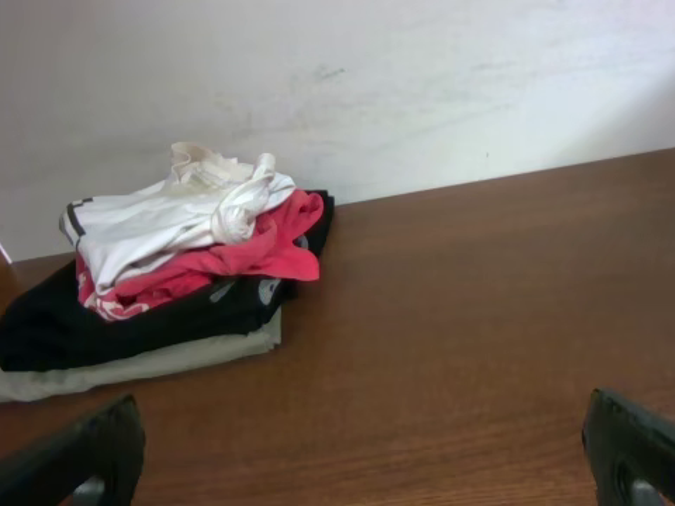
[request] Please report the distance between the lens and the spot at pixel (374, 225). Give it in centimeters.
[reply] About 55.7 cm from the camera.
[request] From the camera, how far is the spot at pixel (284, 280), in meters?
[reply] The camera is 0.407 m from the spot at pixel (284, 280).
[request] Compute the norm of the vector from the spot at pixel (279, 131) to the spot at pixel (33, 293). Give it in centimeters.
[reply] My estimate is 32.5 cm.
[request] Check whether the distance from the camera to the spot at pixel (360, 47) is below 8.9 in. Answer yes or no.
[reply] No
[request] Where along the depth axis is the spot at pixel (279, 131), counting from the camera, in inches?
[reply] Its depth is about 23.5 in.
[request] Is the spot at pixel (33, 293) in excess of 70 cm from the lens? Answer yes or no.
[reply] No
